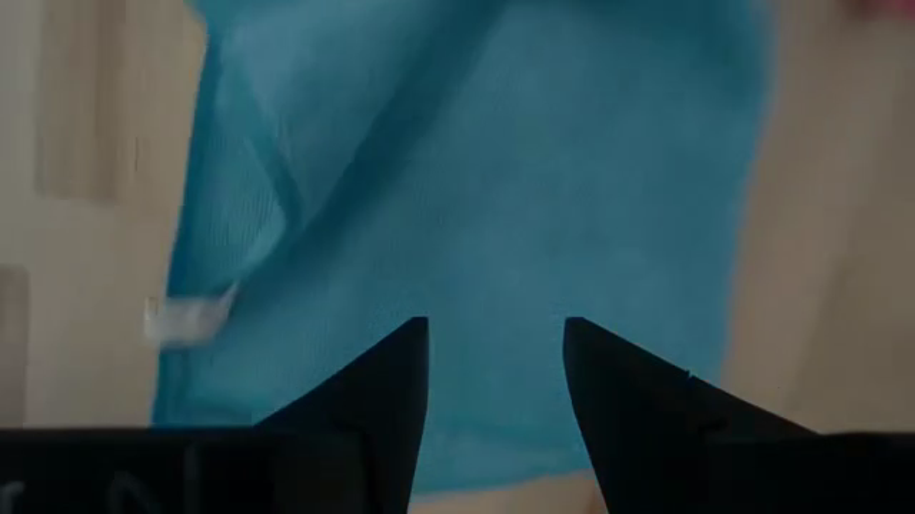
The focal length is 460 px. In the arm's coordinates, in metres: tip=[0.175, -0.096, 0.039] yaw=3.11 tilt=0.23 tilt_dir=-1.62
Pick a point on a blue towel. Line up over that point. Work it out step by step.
Blue towel: at (493, 287)
Spot straight below the gripper: (490, 299)
Error right in the image ~ 0.001 m
Error up in the image ~ 0.004 m
Image right, in the arm's axes = (cos(yaw), sin(yaw)) = (cos(3.11), sin(3.11)) = (-1.000, 0.032)
Image up, in the arm's axes = (-sin(yaw), cos(yaw)) = (-0.032, -1.000)
Move = error right * image right + error up * image up = 0.001 * (-1.000, 0.032) + 0.004 * (-0.032, -1.000) = (-0.001, -0.004) m
New position = tip + move = (0.175, -0.096) + (-0.001, -0.004) = (0.174, -0.100) m
Length of the move = sqrt((-0.001)**2 + (-0.004)**2) = 0.004 m
Lined up to begin with (within 0.02 m)? 0.004 < 0.02, so yes
